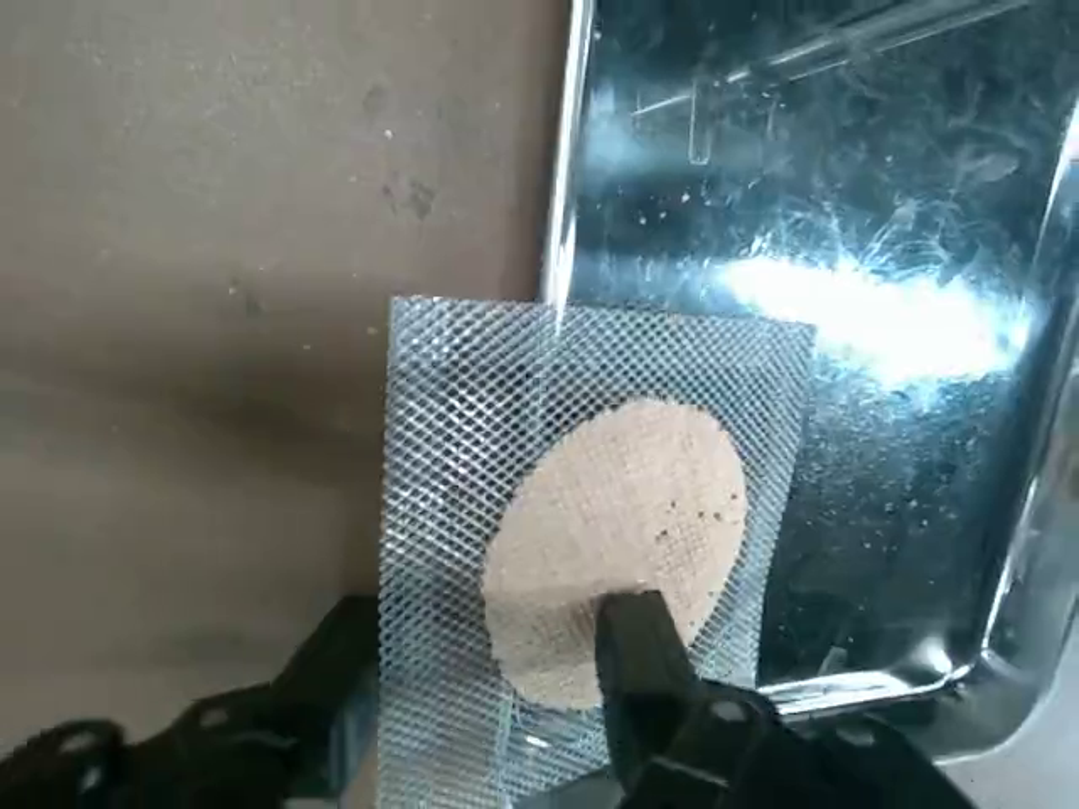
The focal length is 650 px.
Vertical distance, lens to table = 6.0 in
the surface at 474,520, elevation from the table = 1.2 in
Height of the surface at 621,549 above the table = 1.2 in
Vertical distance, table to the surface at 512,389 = 1.1 in
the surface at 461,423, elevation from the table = 1.2 in
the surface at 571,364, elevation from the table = 1.0 in
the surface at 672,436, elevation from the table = 1.0 in
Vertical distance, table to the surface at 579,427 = 1.1 in
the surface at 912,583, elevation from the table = 0.0 in
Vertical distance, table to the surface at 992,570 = 0.0 in
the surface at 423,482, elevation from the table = 1.2 in
